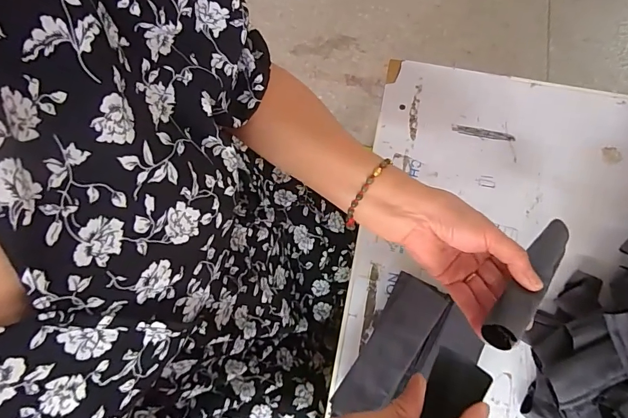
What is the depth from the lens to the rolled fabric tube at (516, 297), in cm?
35.3
